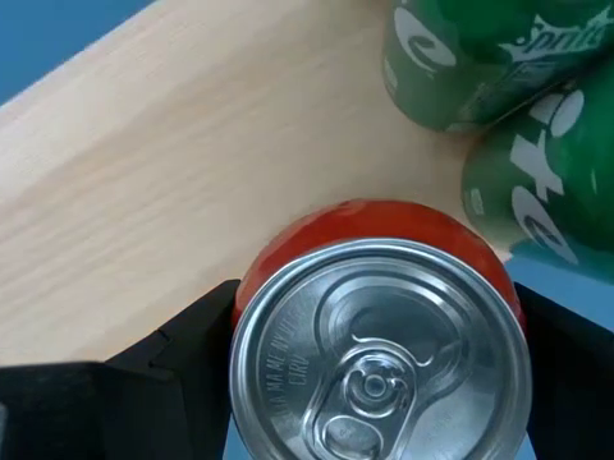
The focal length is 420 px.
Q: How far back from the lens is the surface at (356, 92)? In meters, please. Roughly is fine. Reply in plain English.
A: The range from the camera to the surface at (356, 92) is 0.19 metres.
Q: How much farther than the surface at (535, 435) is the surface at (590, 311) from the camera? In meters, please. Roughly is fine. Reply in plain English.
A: How much farther the surface at (590, 311) is than the surface at (535, 435) from the camera: 0.15 metres.
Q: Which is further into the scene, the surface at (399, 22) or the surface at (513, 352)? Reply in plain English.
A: Seen from the camera, of the surface at (399, 22) and the surface at (513, 352) the further one is the surface at (399, 22).
